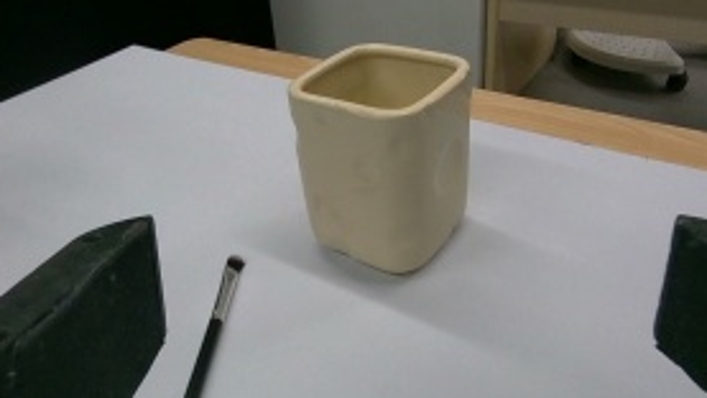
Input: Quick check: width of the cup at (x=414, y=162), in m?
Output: 0.095 metres
